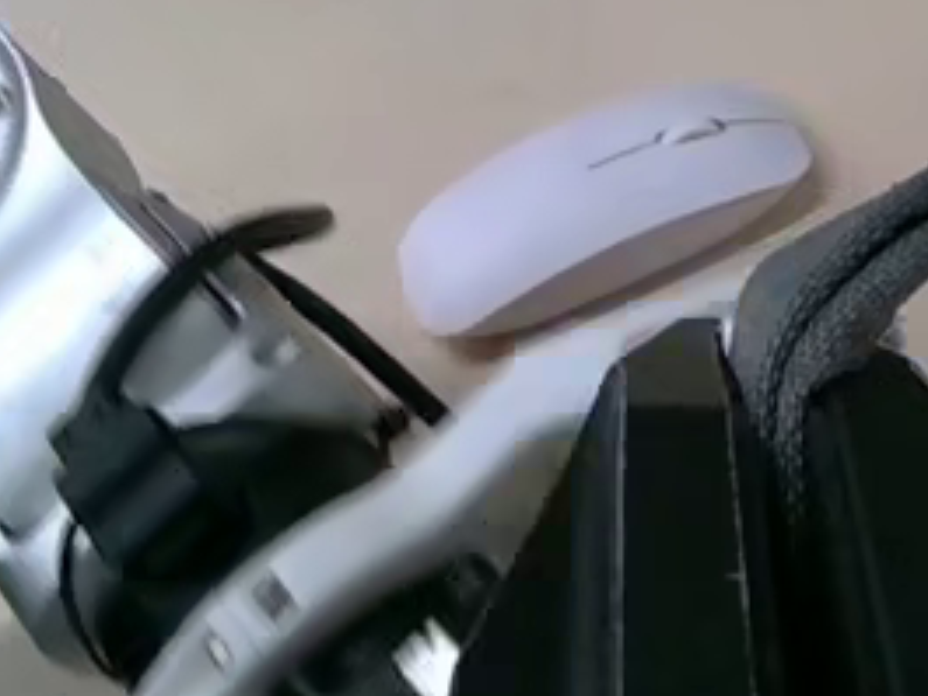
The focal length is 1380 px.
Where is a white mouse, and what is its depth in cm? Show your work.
Location: (614, 194)
Edges: (403, 288), (791, 118)
Size in the image = √((791 − 403)² + (288 − 118)²) = 424 px
Actual size ≈ 10.6 cm
Distance from the camera = focal length × actual size ÷ size in the image = 1380 × 10.6 ÷ 424 = 34.5 cm
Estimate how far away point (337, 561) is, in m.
0.161
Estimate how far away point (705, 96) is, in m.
0.363
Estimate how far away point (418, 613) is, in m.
0.163
